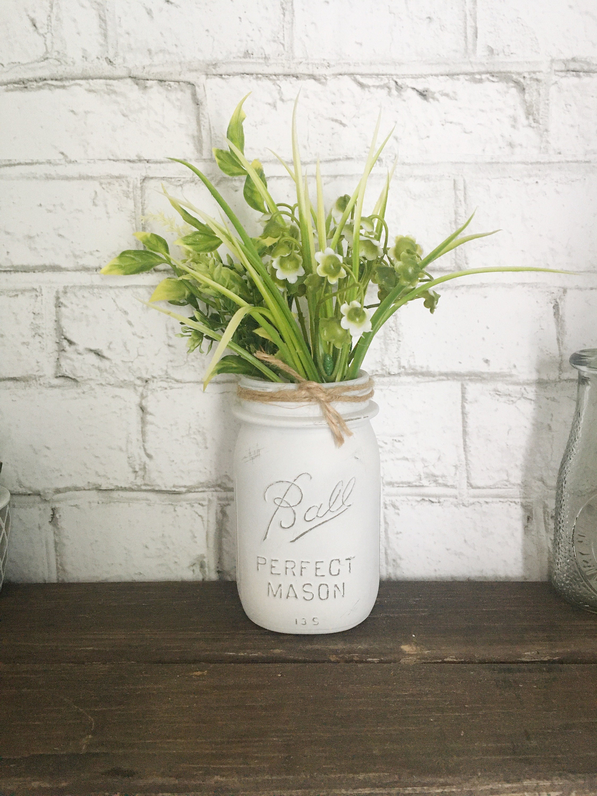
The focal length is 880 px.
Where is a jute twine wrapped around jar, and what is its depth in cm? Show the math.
Pixel: (312, 396)
Edge pixels: (239, 386), (369, 399)
Size in the image = √((369 - 239)² + (399 - 386)²) = 131 px
Physical size ≈ 6.7 cm
Distance from the camera = focal length · physical size / size in the image = 880 · 6.7 / 131 = 45.0 cm
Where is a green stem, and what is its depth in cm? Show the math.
Pixel: (415, 294)
Edge pixels: (356, 346), (572, 271)
Size in the image = √((572 - 356)² + (346 - 271)²) = 229 px
Physical size ≈ 12.0 cm
Distance from the camera = focal length · physical size / size in the image = 880 · 12.0 / 229 = 46.1 cm
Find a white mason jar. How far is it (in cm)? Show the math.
Pixel: (306, 514)
Edge pixels: (294, 385), (310, 631)
Size in the image = √((310 - 294)² + (631 - 385)²) = 247 px
Physical size ≈ 13.0 cm
Distance from the camera = focal length · physical size / size in the image = 880 · 13.0 / 247 = 46.3 cm
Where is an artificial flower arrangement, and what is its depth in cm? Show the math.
Pixel: (298, 372)
Edge pixels: (246, 97), (318, 630)
Size in the image = √((318 - 246)² + (630 - 97)²) = 538 px
Physical size ≈ 28.2 cm
Distance from the camera = focal length · physical size / size in the image = 880 · 28.2 / 538 = 46.1 cm
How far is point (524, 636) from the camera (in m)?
0.474
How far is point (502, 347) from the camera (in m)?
0.528
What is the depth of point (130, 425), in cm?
54.0
